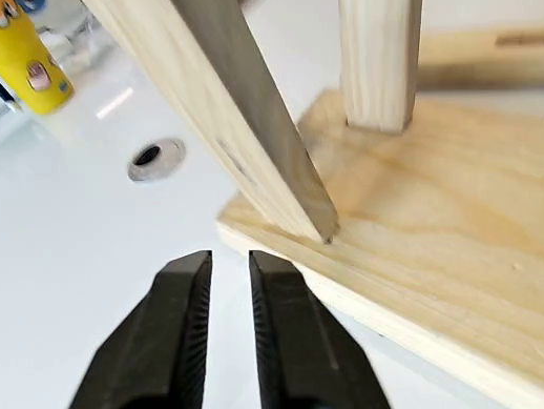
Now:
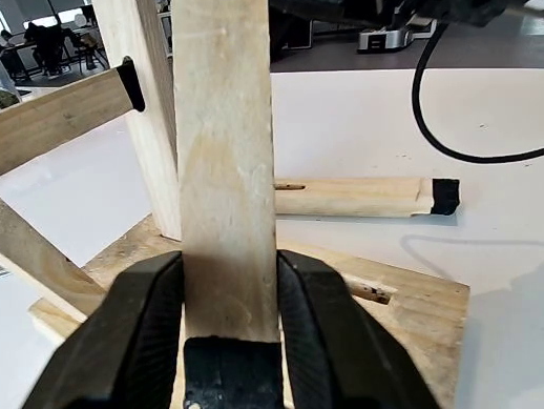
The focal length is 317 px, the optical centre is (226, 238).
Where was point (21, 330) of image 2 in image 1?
[194, 239]
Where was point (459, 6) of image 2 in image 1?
out of view
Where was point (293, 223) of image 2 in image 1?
[533, 97]
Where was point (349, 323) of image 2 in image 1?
on the gripper
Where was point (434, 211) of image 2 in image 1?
out of view
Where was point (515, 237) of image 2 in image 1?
out of view
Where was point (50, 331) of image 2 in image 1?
[248, 243]
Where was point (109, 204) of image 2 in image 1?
hidden
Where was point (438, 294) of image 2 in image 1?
out of view
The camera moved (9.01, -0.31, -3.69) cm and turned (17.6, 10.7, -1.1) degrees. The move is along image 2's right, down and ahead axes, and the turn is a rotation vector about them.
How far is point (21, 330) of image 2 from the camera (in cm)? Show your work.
Match in image 1: (194, 239)
Lens distortion: small
Corrected for the turn = (194, 239) rotated by (-17.6, -10.7, 1.1) degrees = (128, 341)
Disparity in x = 128 - 21 = 107 px
Pixels from centre = 128 - 226 = -98 px
Depth = (focal length * move right - pixels from centre * move ahead) / disparity = (317 * 9.01 - (-98) * (-3.69)) / 107 = (2856.17 - 361.62) / 107 = 2494.55 / 107 = 23.3 cm
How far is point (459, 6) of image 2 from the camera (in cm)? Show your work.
Match in image 1: out of view, so can't triangulate
Estimated depth: about 11.7 cm
